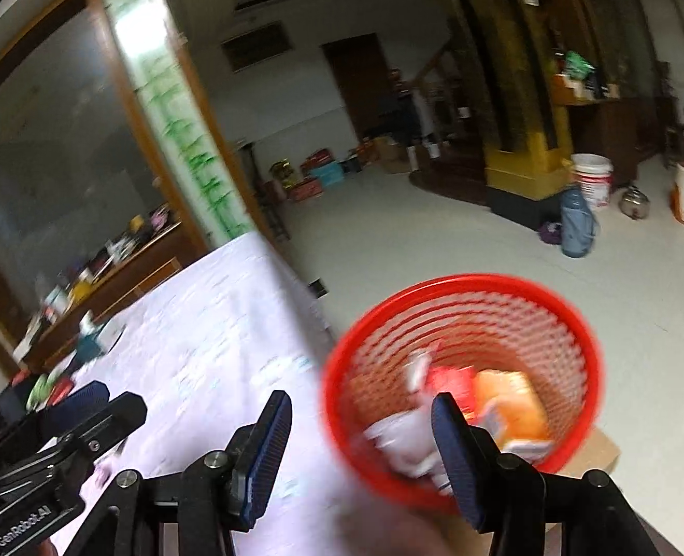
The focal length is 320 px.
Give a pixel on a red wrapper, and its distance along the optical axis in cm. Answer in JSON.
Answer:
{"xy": [450, 378], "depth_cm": 26.8}

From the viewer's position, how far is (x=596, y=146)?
4.932 ft

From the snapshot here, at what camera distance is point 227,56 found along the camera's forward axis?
3.437 m

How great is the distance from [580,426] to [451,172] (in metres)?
2.698

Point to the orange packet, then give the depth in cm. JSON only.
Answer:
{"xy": [512, 399], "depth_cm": 23.5}

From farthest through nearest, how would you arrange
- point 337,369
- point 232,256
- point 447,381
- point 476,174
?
point 476,174
point 232,256
point 447,381
point 337,369

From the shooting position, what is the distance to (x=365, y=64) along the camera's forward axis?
3.986 metres

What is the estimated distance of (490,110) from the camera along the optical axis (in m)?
1.520

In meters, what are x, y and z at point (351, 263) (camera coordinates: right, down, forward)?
(0.063, -0.094, 2.107)

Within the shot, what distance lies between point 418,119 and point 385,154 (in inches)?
31.11

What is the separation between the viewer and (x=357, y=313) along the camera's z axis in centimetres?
163.0

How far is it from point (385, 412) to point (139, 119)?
1267mm

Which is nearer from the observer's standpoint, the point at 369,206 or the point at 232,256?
the point at 232,256

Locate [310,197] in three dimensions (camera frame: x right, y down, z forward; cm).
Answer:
(-41.6, -104.1, 403.2)

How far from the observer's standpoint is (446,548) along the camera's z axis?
0.135 metres

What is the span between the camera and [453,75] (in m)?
2.620

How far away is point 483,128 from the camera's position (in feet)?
5.435

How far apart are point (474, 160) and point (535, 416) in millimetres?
2451

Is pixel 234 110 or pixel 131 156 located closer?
pixel 131 156
